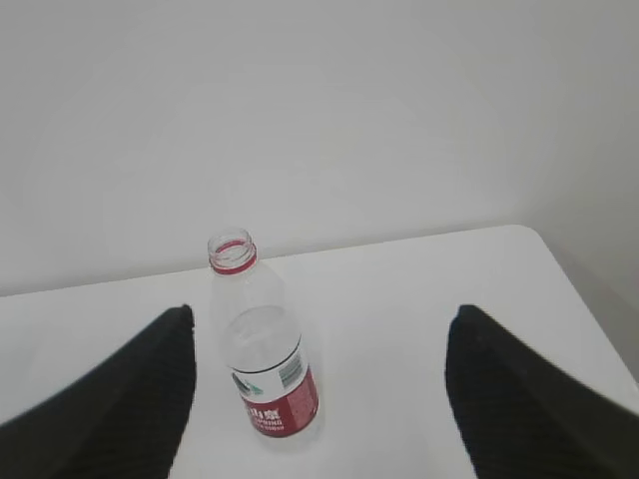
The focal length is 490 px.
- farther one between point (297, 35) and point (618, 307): Point (618, 307).
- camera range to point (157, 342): 95 mm.
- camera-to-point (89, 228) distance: 618 mm.
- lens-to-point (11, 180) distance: 567 mm.
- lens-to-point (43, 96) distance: 508 mm.
